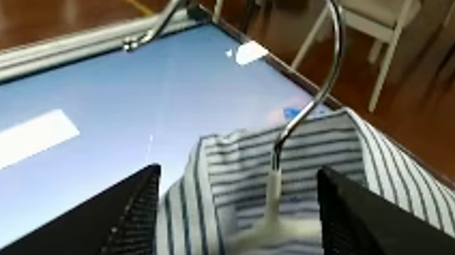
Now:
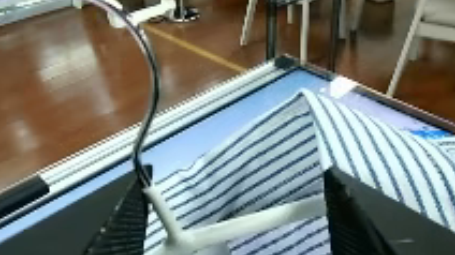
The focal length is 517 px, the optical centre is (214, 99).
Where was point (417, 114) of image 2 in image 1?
[316, 93]
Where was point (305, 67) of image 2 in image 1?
[219, 24]
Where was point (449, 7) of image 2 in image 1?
out of view
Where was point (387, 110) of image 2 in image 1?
[290, 84]
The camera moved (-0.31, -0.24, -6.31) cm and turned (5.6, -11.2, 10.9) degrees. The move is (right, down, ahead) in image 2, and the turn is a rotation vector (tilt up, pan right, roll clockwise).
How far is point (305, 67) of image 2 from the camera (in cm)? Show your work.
Same point in image 1: (219, 24)
Lens distortion: small
Corrected for the turn = (219, 24) rotated by (-5.6, 11.2, -10.9) degrees = (311, 65)
Shift in x = 311 − 305 = 6 px, too small to triangulate
Estimated depth ≈ 105.9 cm
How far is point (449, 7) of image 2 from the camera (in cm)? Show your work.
Same point in image 1: out of view, so can't triangulate
Estimated depth ≈ 160.7 cm
